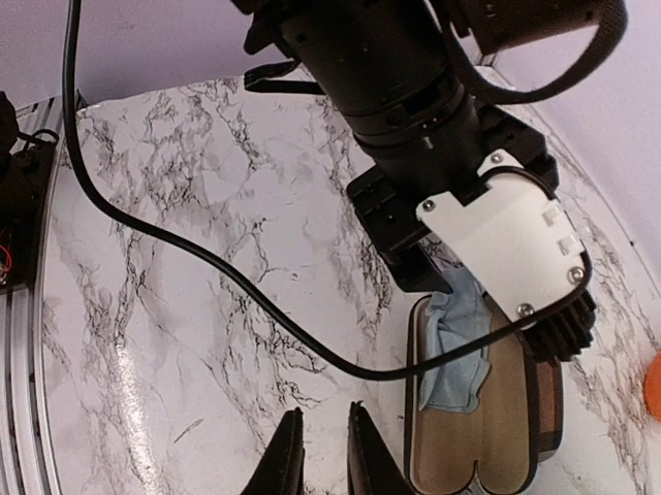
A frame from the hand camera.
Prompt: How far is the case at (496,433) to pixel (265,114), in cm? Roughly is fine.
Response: Somewhere around 40cm.

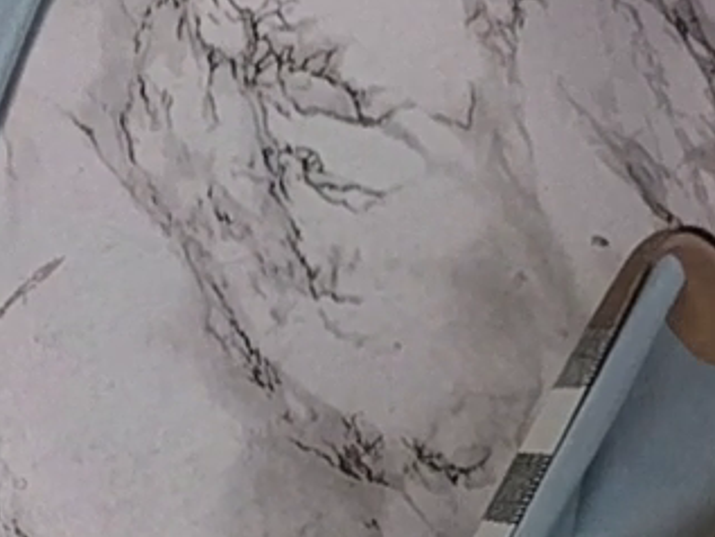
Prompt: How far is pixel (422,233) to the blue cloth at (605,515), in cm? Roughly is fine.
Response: Somewhere around 9cm.

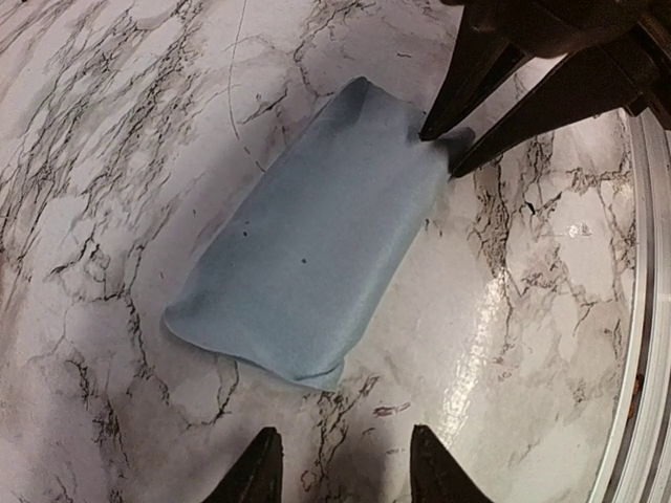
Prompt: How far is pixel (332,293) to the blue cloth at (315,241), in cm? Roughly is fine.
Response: Somewhere around 2cm.

